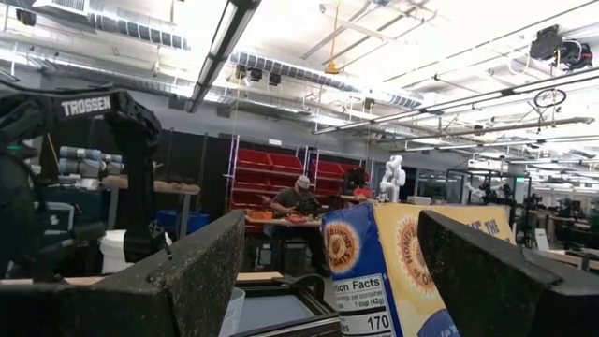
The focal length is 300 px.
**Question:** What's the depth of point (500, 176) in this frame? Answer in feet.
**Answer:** About 14.8 ft.

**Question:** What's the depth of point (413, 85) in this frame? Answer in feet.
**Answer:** About 14.5 ft.

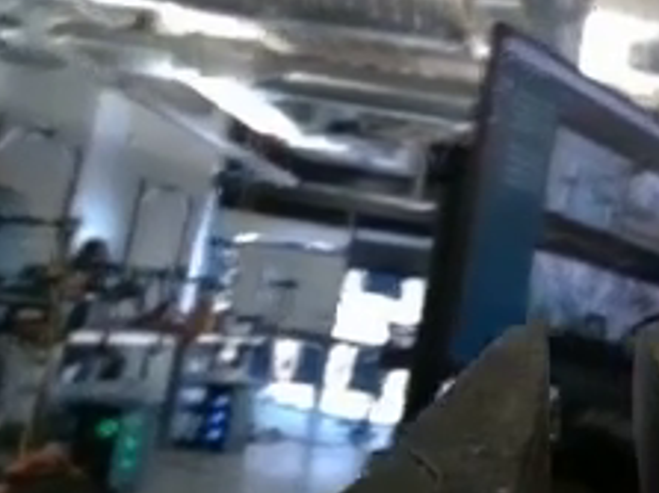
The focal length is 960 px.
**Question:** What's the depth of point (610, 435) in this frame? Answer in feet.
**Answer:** About 2.0 ft.

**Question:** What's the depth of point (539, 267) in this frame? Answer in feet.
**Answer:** About 3.9 ft.

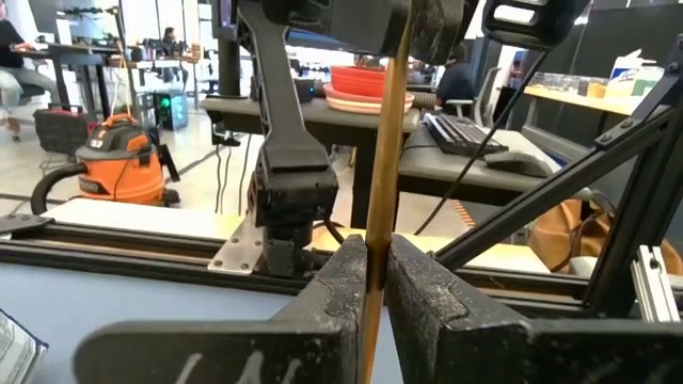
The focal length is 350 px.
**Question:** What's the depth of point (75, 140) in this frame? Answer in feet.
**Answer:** About 9.8 ft.

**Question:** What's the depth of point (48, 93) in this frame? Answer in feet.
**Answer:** About 10.8 ft.

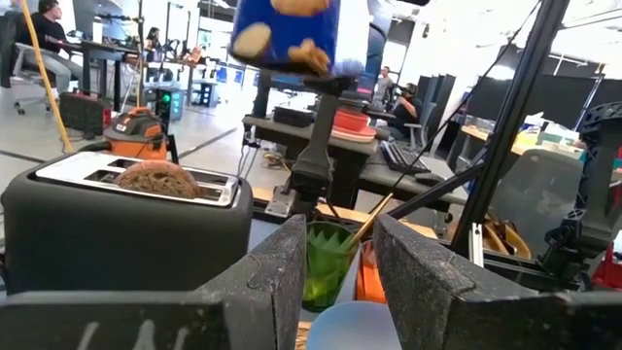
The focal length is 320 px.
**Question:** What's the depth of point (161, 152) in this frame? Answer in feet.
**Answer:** About 8.1 ft.

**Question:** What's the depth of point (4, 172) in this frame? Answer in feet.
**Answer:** About 7.3 ft.

